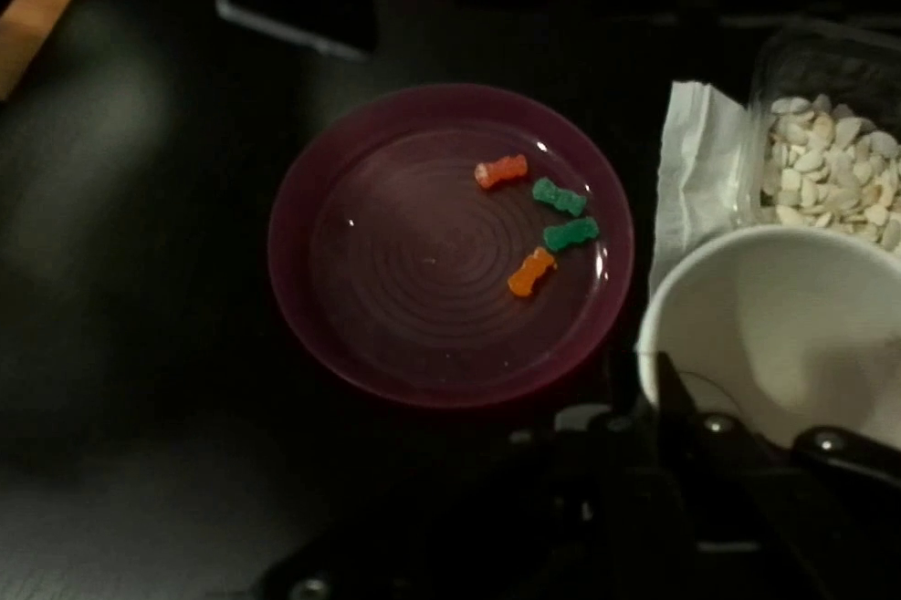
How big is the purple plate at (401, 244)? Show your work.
True size ~ 18.5 cm
Opposite edges: (268, 246), (633, 246)
Size in the image = 633 - 268 = 365 px
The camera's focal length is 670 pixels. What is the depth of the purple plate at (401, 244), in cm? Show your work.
Distance from the camera = focal length * true size / size in the image = 670 * 18.5 / 365 = 34.0 cm
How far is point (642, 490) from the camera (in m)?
0.100
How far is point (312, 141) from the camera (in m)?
0.351
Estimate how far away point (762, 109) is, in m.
0.344
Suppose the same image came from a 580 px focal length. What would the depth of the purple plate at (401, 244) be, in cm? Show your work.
Distance from the camera = focal length * true size / size in the image = 580 * 18.5 / 365 = 29.4 cm
